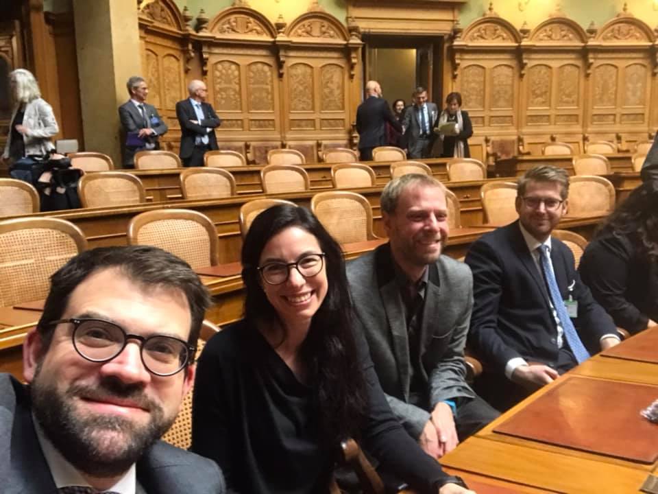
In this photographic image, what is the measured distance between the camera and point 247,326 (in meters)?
1.49

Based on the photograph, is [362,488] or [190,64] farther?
[190,64]

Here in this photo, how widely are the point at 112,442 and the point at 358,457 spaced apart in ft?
2.66

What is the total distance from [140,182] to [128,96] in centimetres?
325

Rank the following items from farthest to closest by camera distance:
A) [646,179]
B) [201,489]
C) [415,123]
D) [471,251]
[415,123], [646,179], [471,251], [201,489]

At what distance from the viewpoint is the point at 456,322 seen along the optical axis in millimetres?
2025

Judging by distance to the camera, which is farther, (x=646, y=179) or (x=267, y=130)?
(x=267, y=130)

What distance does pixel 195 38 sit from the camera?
852 cm

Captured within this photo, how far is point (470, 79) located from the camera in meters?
10.0

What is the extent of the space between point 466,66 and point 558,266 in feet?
27.0

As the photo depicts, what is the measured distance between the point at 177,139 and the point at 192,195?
163 inches

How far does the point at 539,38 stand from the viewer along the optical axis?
33.1 ft

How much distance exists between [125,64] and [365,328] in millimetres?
5935

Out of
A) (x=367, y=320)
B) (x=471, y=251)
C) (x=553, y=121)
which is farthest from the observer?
(x=553, y=121)

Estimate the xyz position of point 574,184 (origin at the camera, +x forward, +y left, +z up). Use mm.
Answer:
(4539, -1829, 467)

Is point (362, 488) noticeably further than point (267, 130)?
No

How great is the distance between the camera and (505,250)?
232 cm

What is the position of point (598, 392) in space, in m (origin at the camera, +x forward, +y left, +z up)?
(1.48, -0.66, -0.35)

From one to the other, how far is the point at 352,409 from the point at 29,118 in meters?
4.30

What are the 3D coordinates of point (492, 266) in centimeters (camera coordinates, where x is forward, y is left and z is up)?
(230, -62, -7)

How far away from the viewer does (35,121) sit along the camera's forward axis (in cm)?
479

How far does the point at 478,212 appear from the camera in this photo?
5.20 m

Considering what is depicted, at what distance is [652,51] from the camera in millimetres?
10320
